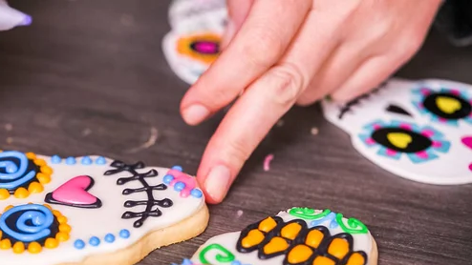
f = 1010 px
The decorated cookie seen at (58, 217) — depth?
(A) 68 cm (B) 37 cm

B

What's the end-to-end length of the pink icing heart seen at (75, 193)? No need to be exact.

2 cm

